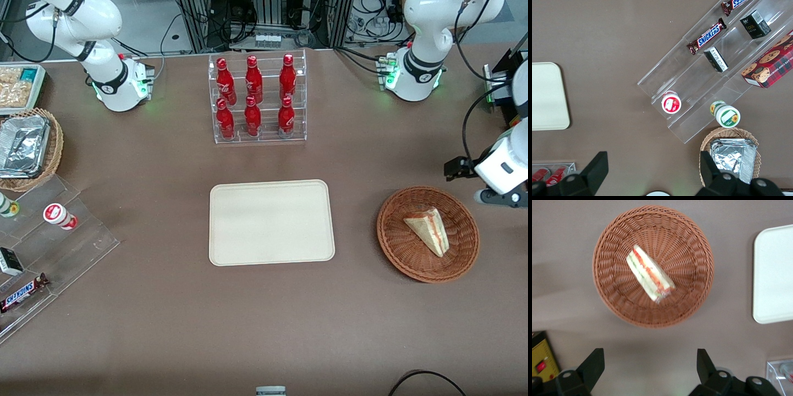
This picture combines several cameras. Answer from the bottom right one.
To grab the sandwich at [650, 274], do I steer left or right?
left

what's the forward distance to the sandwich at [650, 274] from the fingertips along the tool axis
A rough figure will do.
about 0.19m

